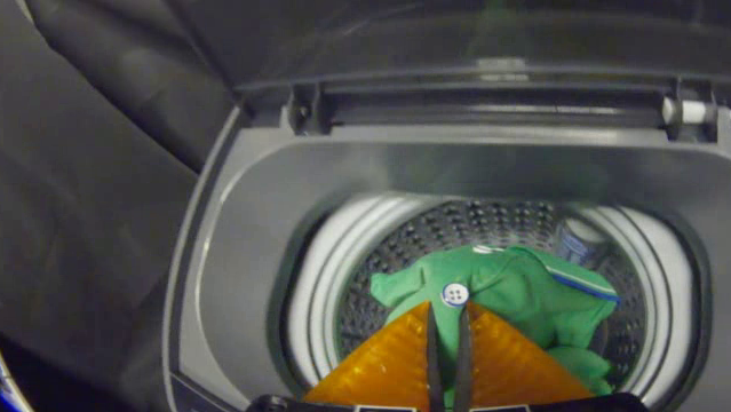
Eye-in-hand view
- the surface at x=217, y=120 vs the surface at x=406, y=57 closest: The surface at x=406, y=57
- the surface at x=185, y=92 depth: 74.1 cm
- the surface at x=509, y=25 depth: 15.0 cm
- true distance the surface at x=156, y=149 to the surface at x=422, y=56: 84.8 cm
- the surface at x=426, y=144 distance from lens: 18.7 cm
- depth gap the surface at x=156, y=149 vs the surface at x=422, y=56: 62.8 cm
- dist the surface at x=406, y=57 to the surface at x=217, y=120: 79.0 cm
